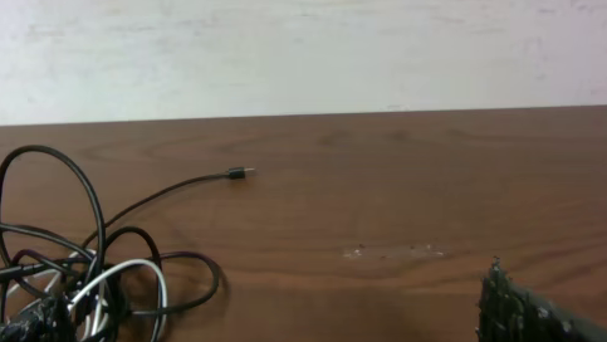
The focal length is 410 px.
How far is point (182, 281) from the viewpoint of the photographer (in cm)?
33.0

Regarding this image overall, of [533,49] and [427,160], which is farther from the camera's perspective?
[533,49]

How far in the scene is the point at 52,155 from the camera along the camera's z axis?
49.9cm

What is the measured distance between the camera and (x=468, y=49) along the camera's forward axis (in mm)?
570

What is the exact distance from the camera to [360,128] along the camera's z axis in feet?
1.866

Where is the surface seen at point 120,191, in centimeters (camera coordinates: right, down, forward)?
(-21.1, 2.4, 44.9)

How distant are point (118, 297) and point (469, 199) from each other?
13.11 inches

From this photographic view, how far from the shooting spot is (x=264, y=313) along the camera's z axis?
300mm

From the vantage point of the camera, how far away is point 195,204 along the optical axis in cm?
42.4

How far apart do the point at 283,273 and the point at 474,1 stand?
43.1 centimetres

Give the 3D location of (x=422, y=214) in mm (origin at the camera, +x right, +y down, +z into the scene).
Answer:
(113, 42, 400)

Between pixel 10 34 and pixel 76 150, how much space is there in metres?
0.202

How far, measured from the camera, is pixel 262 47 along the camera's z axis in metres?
0.563

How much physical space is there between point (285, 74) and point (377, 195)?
0.801ft

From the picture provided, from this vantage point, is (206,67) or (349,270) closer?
(349,270)

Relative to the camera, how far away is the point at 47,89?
0.596 metres

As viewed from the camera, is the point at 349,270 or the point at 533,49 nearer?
the point at 349,270
